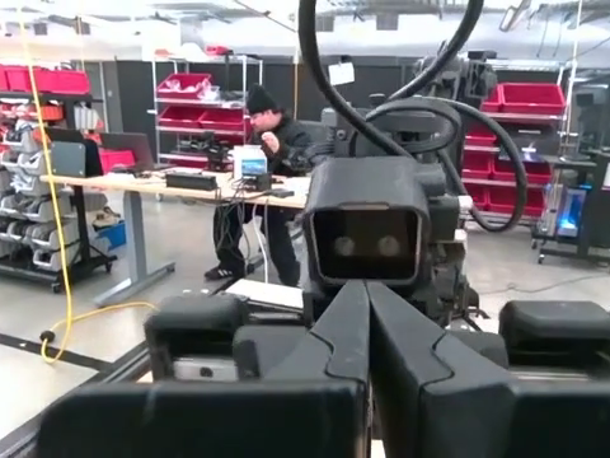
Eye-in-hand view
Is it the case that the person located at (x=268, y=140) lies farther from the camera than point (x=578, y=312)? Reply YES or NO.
YES
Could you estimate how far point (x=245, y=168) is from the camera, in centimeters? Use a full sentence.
From where the picture was taken, point (x=245, y=168) is about 233.2 centimeters away.
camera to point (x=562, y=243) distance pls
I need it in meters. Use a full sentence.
Relative to the camera, point (x=562, y=243) sits at a depth of 3.519 meters.
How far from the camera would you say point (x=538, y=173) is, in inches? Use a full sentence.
In camera coordinates, point (x=538, y=173) has a depth of 141.9 inches.
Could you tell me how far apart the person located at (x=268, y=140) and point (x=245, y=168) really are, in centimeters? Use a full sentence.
A string stretched from the person located at (x=268, y=140) to point (x=245, y=168) would measure 21.4 centimeters.
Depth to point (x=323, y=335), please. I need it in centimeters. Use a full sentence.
Point (x=323, y=335) sits 7.4 centimeters from the camera.
